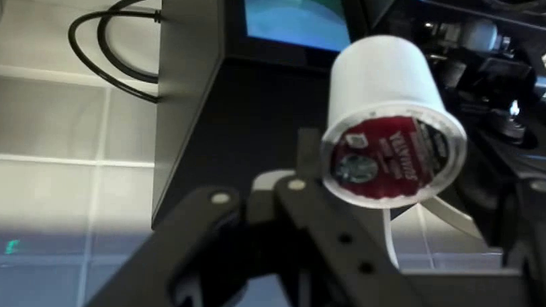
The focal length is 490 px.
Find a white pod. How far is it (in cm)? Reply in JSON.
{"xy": [391, 117], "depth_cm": 14.6}
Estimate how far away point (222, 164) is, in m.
0.293
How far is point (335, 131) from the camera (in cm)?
15.0
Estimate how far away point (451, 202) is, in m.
0.206
